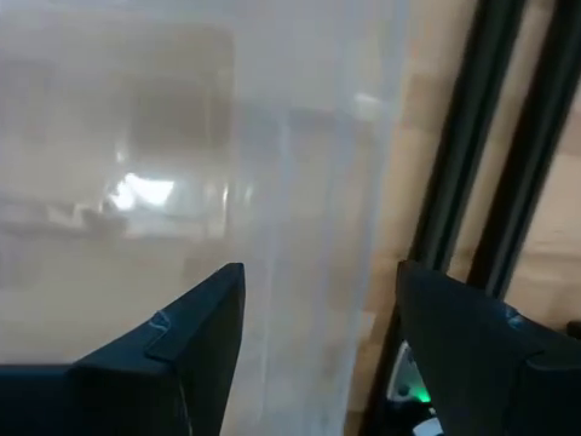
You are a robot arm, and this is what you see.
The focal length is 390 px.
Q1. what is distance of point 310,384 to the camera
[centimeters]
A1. Roughly 29.9 cm.

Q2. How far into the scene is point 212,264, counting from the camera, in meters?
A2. It's about 0.253 m away.

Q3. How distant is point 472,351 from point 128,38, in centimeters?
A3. The distance is about 21.5 cm.

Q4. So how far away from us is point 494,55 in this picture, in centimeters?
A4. Close to 24.0 cm.

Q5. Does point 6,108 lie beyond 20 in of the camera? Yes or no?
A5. no

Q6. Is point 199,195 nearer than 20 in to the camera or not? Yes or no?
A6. yes

